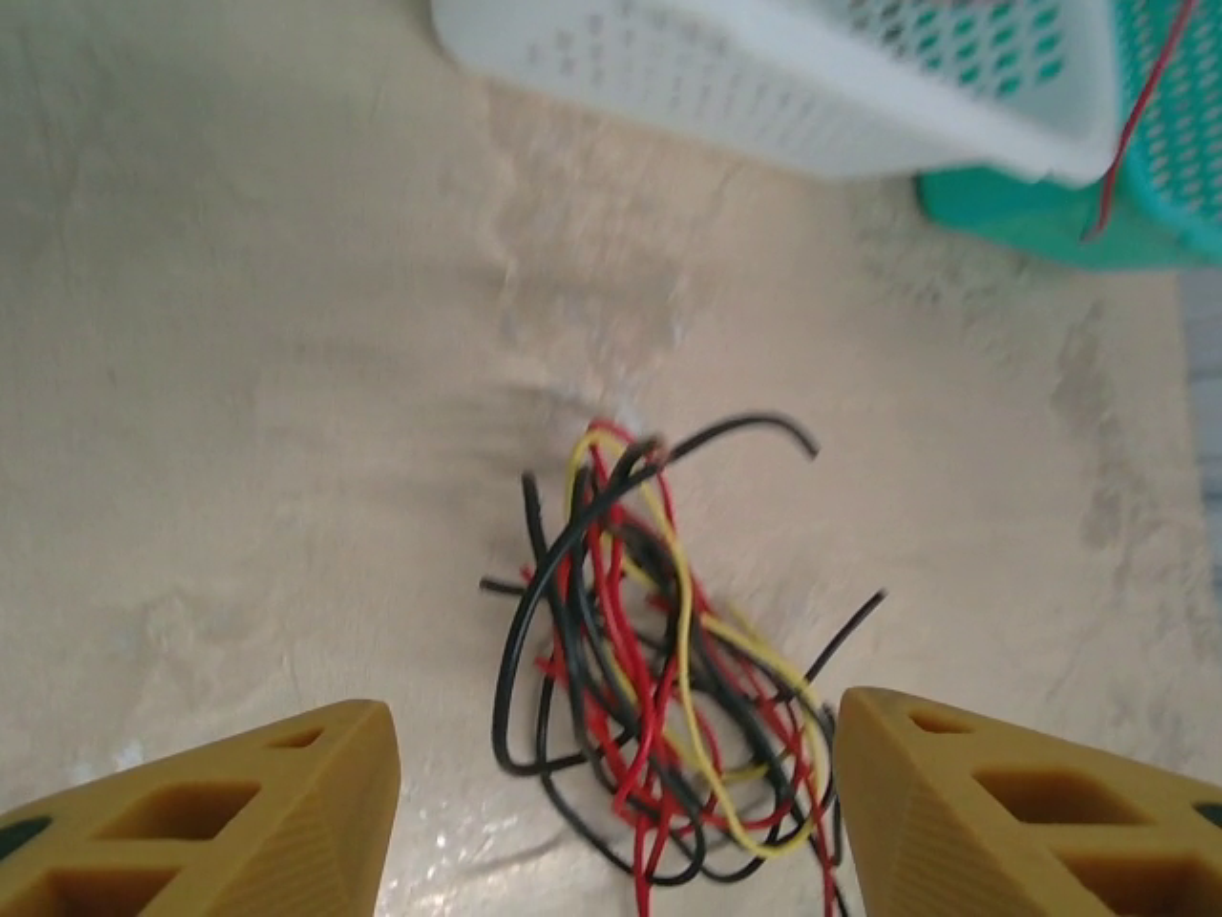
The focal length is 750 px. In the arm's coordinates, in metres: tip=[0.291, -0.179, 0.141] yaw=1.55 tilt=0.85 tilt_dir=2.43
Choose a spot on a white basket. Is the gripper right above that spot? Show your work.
White basket: pixel (825, 86)
Spot straight below the gripper: (322, 646)
Error right in the picture ≈ 0.078 m
Error up in the picture ≈ 0.135 m
Picture right, in the arm's axes = (cos(yaw), sin(yaw)) = (cos(1.55), sin(1.55)) = (0.021, 1.000)
Picture up, in the arm's axes = (-sin(yaw), cos(yaw)) = (-1.000, 0.021)
Move = error right × picture right + error up × picture up = 0.078 × (0.021, 1.000) + 0.135 × (-1.000, 0.021) = (-0.133, 0.081) m
Goal = tip + move = (0.291, -0.179) + (-0.133, 0.081) = (0.158, -0.098) m
Length of the move = √((-0.133)² + 0.081²) = 0.156 m
Lined up (within 0.02 m)? 0.156 ≥ 0.02, so no
